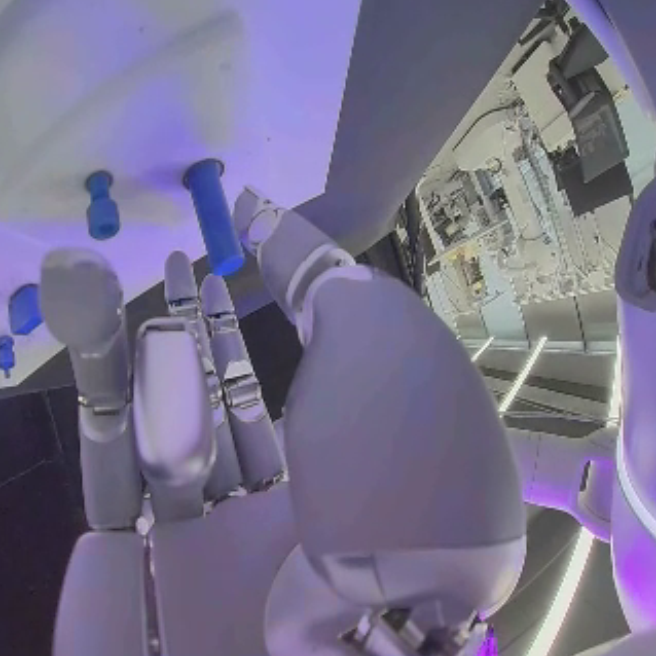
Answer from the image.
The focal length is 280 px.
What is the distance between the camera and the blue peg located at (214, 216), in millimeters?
It's 113 mm away.

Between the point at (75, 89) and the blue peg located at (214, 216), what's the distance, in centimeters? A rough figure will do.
7 cm or so.

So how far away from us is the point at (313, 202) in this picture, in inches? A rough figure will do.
Depth: 10 in.

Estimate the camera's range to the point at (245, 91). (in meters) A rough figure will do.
I'd say 0.10 m.

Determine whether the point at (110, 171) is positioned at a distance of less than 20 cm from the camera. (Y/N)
Y

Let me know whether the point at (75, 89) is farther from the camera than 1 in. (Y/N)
Y

